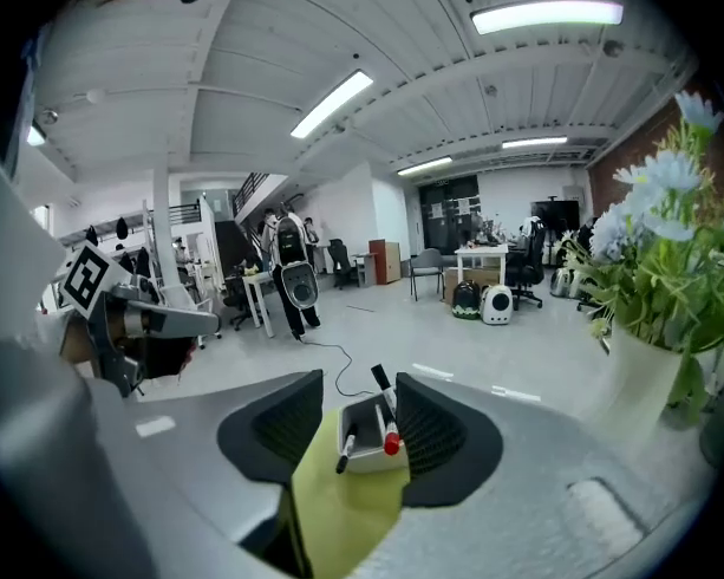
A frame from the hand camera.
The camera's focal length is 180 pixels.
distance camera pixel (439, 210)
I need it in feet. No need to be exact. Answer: 15
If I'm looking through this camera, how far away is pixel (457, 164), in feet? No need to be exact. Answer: 11
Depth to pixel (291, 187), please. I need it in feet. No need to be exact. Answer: 14
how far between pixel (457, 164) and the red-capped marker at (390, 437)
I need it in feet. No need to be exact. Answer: 16
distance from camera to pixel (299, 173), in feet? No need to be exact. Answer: 10
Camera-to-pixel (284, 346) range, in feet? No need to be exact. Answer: 6
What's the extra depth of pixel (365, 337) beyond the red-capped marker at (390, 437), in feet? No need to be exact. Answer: 6
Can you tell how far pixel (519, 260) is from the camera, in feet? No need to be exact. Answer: 6
